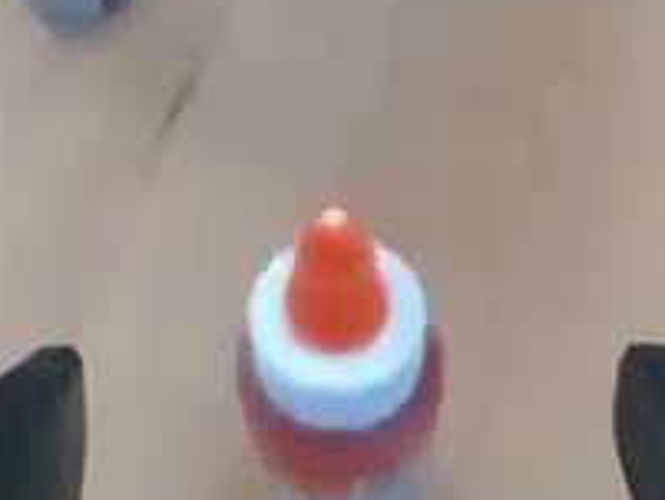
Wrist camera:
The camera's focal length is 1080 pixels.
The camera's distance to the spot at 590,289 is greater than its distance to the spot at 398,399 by 9.6 cm.
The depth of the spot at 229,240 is 27.9 cm.
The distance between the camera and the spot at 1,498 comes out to 8.3 cm.
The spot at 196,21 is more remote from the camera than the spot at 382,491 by 12.5 cm.
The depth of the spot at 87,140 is 29.7 cm.
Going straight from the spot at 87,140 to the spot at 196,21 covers 5.2 cm.
